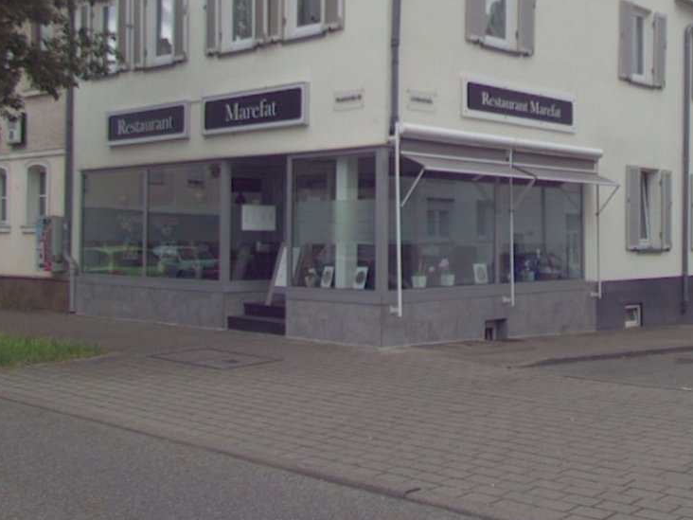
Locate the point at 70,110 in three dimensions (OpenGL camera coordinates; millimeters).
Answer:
(-5168, 2754, -18280)

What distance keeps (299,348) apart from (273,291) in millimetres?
2293

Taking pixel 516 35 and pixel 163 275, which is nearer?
pixel 516 35

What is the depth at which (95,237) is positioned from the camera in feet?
59.1

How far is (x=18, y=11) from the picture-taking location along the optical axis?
13.3 metres

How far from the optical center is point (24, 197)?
1967cm

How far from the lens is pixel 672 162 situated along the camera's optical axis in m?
17.9

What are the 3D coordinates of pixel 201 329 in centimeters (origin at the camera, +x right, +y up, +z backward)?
(-224, -104, -1515)

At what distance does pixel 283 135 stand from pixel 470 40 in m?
3.04

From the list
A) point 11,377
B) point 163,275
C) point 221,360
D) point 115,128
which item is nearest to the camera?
point 11,377

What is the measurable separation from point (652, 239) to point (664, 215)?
493 mm

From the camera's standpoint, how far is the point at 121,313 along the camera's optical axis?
1687cm

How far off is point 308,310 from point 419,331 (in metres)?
1.65

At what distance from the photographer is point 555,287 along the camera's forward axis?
14.9 meters

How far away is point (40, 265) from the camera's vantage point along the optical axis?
18.6 metres

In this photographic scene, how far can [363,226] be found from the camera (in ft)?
43.1

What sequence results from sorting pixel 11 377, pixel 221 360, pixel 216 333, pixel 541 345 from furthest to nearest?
pixel 216 333
pixel 541 345
pixel 221 360
pixel 11 377

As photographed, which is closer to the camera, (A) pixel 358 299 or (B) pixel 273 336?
(A) pixel 358 299

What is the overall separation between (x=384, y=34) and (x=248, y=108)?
9.17 ft

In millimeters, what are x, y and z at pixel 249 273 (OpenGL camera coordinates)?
(-1568, -198, -15823)

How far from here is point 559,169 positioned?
585 inches

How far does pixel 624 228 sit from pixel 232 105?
7.27 m

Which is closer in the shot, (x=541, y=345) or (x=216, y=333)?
(x=541, y=345)
